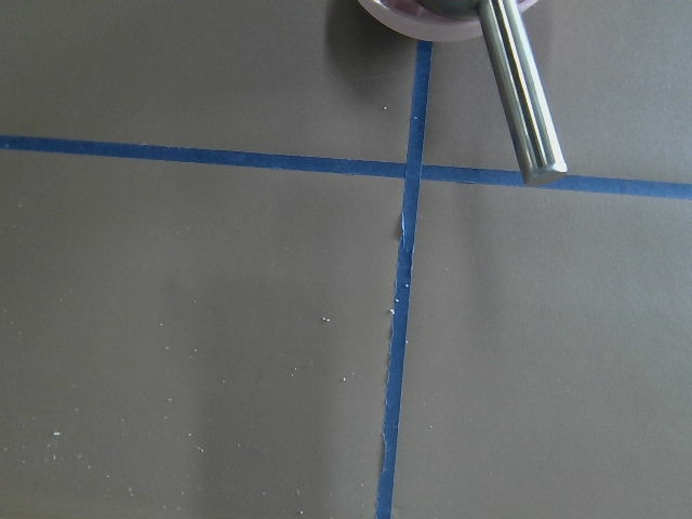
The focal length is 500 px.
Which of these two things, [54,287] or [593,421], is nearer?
[593,421]

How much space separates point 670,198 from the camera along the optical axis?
325mm

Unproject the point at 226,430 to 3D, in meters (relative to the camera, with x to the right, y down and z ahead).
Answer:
(-0.083, 0.119, 0.343)

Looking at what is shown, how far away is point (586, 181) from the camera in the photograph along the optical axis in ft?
1.078

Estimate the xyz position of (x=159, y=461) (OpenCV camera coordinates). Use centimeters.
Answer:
(-13.0, 14.1, 34.6)

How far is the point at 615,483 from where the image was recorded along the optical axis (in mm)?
324

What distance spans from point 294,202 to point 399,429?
0.169m

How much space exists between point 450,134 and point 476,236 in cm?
7.0

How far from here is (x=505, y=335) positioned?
0.330 m

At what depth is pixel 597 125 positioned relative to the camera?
1.078 feet

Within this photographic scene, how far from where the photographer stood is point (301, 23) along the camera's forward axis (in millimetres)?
343

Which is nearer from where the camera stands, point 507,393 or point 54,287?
point 507,393

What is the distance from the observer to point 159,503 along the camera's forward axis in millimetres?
346

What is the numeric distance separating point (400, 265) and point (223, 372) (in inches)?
5.58

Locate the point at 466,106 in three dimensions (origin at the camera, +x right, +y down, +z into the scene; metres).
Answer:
(0.080, -0.101, 0.335)

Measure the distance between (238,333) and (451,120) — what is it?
204mm

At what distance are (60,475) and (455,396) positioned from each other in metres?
0.282

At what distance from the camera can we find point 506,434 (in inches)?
12.97

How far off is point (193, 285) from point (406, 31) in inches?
8.42

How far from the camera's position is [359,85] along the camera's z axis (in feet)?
1.115

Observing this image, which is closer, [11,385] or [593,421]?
[593,421]
